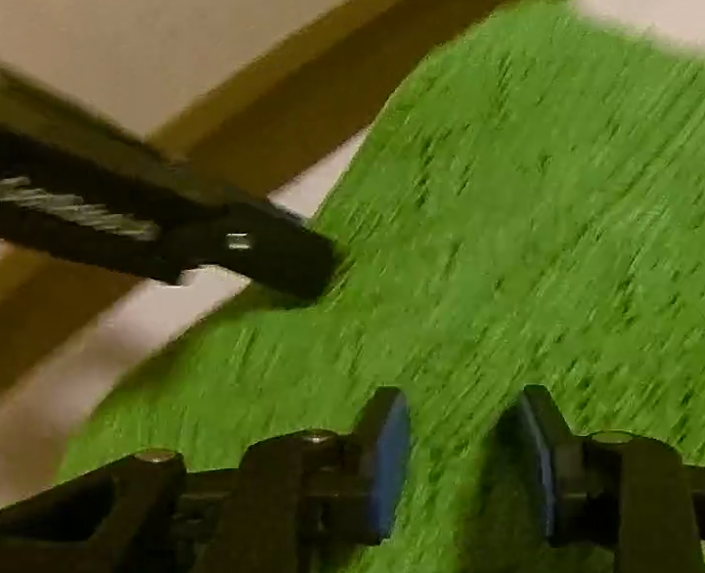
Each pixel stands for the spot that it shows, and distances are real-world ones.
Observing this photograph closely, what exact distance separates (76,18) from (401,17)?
0.697 metres

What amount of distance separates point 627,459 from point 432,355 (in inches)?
2.40

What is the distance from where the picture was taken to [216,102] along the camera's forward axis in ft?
4.677

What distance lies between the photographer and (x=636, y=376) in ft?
0.441

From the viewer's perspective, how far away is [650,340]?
5.39 inches

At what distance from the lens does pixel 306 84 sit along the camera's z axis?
143.9cm

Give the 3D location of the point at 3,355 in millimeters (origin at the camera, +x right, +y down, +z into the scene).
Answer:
(-646, 131, 1233)

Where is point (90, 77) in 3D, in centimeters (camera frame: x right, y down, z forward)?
(-49.2, -37.3, 124.9)

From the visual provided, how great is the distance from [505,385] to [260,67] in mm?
1401

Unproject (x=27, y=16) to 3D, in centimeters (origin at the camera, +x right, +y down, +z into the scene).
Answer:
(-56.4, -44.1, 109.1)

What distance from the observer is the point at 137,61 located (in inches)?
50.78

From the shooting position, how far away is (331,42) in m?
1.511

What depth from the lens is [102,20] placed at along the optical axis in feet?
3.897

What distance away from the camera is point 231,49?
4.578 feet

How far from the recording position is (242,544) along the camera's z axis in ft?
0.245
